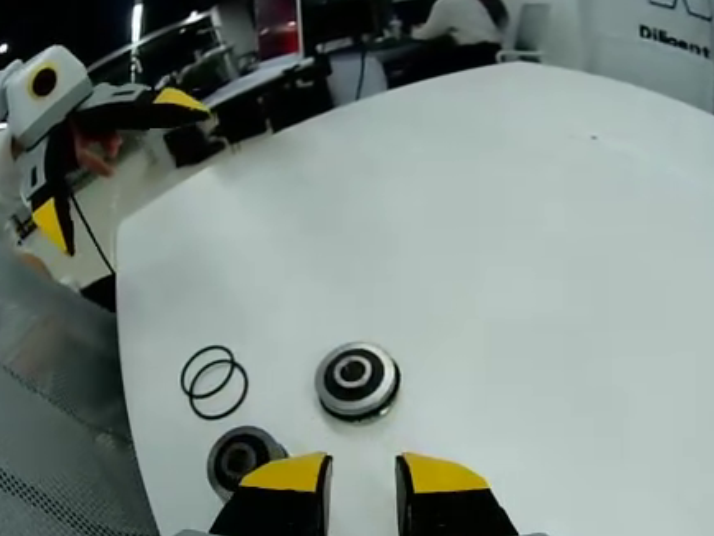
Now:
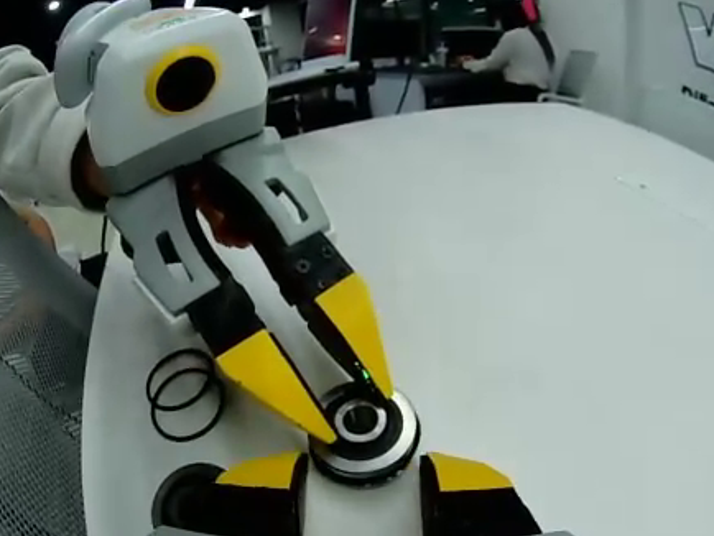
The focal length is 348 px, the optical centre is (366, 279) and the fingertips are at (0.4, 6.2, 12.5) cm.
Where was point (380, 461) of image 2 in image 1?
[369, 399]
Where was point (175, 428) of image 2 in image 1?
[210, 409]
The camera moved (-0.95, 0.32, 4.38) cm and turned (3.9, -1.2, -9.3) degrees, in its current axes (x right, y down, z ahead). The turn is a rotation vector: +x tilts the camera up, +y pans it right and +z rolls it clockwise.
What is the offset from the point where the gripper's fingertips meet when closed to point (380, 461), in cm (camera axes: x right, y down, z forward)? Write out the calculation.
Same point in image 1: (369, 399)
Lens distortion: too large to triangulate
Estimated depth ≈ 11.0 cm
Right of the camera ≈ 0.5 cm
Down from the camera ≈ 6.4 cm
Offset = (right, down, depth) - fingertips = (0.5, 6.4, 11.0) - (0.4, 6.2, 12.5) = (0.1, 0.2, -1.5) cm
If I closed now, would that point be between the fingertips? yes
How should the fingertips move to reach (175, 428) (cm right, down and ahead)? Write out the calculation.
Same point in image 1: (210, 409)
Lens distortion: too large to triangulate
Estimated depth ≈ 14.2 cm
Right of the camera ≈ -9.4 cm
Down from the camera ≈ 7.3 cm
Offset = (right, down, depth) - fingertips = (-9.4, 7.3, 14.2) - (0.4, 6.2, 12.5) = (-9.8, 1.1, 1.7) cm
If I closed now, would that point be between the fingertips? no
